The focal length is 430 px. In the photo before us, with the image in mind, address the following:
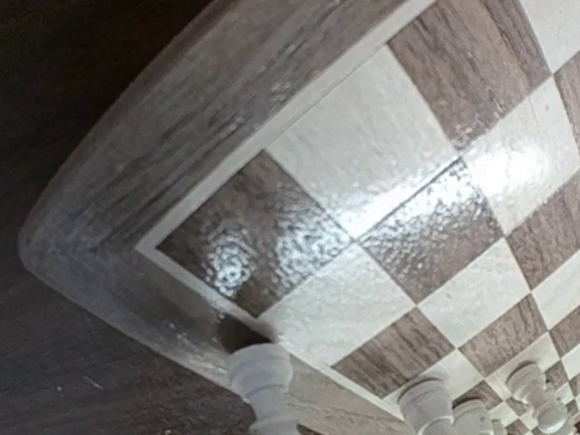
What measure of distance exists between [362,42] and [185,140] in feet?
0.12

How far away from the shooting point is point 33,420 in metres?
0.14

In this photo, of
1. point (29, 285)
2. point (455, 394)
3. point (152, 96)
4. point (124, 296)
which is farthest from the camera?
point (455, 394)

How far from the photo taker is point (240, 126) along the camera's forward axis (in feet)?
0.25

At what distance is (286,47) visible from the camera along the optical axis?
6.9 centimetres

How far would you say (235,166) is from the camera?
7.9 centimetres

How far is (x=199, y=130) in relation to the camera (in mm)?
74

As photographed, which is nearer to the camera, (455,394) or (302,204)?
(302,204)

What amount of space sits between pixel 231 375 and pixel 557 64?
0.10 m

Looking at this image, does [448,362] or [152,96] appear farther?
[448,362]

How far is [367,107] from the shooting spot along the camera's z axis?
0.255ft

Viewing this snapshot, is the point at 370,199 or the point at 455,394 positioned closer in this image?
the point at 370,199

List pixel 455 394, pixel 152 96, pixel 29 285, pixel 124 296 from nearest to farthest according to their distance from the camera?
pixel 152 96 → pixel 124 296 → pixel 29 285 → pixel 455 394

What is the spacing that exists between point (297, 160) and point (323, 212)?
1.3 cm

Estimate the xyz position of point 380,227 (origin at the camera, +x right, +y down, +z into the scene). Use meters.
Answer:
(0.020, 0.002, 0.093)

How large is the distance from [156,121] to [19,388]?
0.420 ft

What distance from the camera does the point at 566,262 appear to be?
0.12 meters

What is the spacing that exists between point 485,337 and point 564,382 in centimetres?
8.6

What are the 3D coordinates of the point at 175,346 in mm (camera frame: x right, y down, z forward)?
(-28, 32, 100)

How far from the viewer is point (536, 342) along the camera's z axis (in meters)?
0.14

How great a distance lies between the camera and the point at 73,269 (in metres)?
0.08

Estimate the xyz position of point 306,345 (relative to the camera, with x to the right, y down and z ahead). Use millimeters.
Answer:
(4, 33, 109)

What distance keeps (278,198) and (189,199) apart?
17 millimetres
